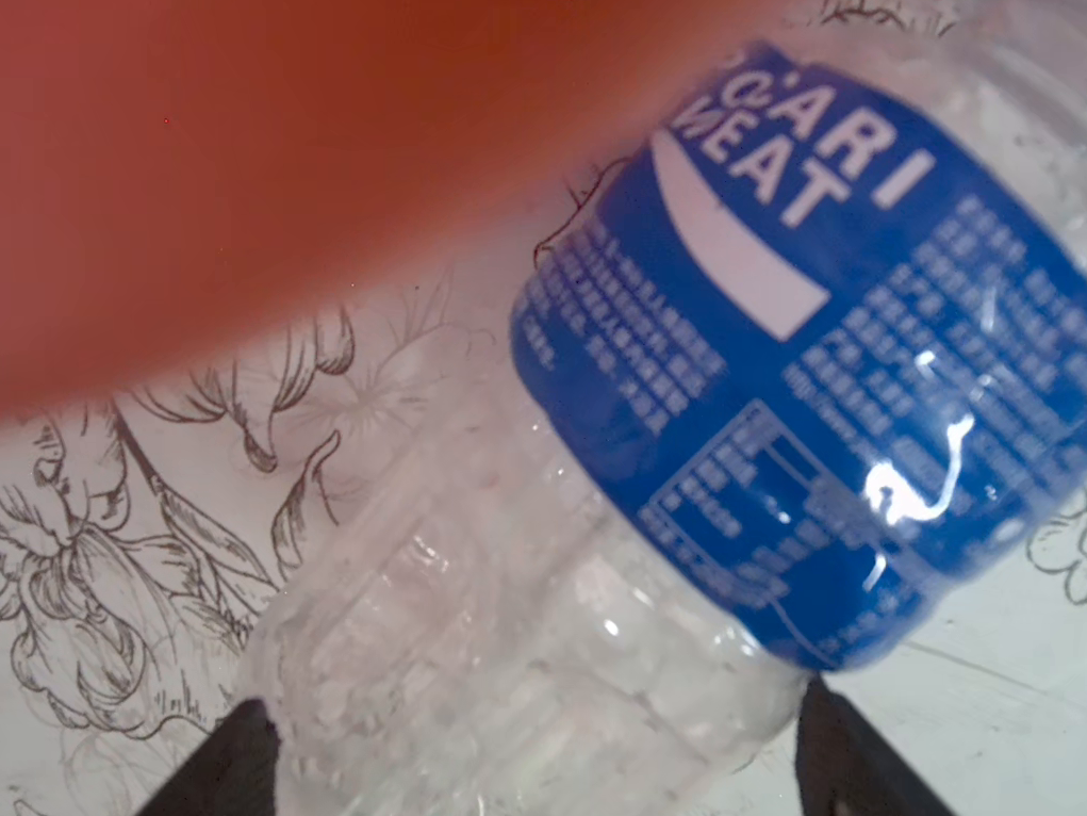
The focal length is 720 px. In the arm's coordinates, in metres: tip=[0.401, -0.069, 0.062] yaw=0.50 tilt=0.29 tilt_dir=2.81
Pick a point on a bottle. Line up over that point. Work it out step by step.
Bottle: pixel (843, 326)
Spot straight below the gripper: (593, 529)
Gap right in the image ≈ 0.031 m
Gap up in the image ≈ 0.056 m
Image right, in the arm's axes = (cos(yaw), sin(yaw)) = (cos(0.50), sin(0.50)) = (0.878, 0.479)
Image up, in the arm's axes = (-sin(yaw), cos(yaw)) = (-0.479, 0.878)
Move = gap right × image right + gap up × image up = 0.031 × (0.878, 0.479) + 0.056 × (-0.479, 0.878) = (0.000, 0.064) m
Target = tip + move = (0.401, -0.069) + (0.000, 0.064) = (0.401, -0.005) m
Distance to move = √(0.000² + 0.064²) = 0.064 m
Lined up before moving (within 0.02 m)? 0.064 ≥ 0.02, so no
